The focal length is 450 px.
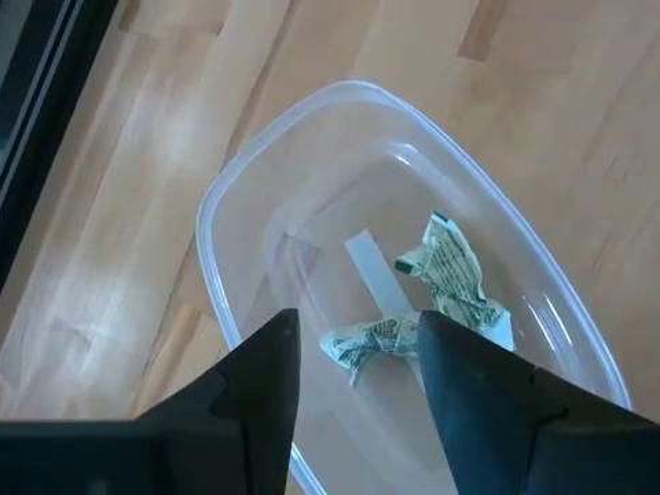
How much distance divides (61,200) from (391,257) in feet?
0.703

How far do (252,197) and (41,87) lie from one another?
0.561ft

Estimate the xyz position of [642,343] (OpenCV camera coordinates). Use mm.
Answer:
(99, 30, 141)

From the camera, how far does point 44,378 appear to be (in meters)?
0.254

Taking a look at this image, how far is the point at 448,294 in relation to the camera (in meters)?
0.151

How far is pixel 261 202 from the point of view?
0.208 m

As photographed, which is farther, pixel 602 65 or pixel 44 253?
pixel 44 253

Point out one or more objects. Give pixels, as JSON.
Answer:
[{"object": "wide clear bin", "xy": [237, 206]}]

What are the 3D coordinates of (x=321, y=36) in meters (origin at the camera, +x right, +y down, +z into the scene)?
(-0.004, -0.098, 0.208)

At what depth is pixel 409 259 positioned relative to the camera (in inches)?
6.62

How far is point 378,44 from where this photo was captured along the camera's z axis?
0.195m

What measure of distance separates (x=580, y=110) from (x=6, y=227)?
0.316m

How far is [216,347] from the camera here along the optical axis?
207 mm

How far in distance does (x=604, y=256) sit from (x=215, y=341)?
162mm

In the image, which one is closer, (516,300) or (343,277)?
(516,300)

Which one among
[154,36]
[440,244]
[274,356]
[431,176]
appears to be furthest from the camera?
[154,36]

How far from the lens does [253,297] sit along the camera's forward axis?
0.202 metres

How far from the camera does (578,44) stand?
16.2 centimetres
